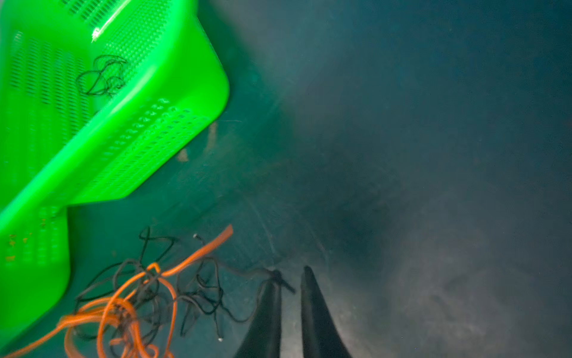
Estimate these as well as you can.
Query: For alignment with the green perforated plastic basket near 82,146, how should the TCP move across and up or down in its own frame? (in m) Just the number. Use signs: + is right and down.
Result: (-0.144, -0.038)
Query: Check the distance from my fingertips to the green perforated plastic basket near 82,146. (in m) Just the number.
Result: 0.164
